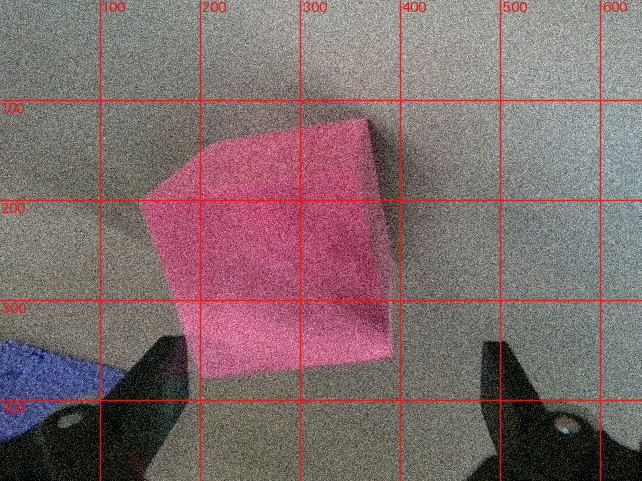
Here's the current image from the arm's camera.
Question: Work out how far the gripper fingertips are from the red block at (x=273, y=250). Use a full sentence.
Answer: The Euclidean distance from the gripper fingertips to the red block at (x=273, y=250) is 5 centimeters.

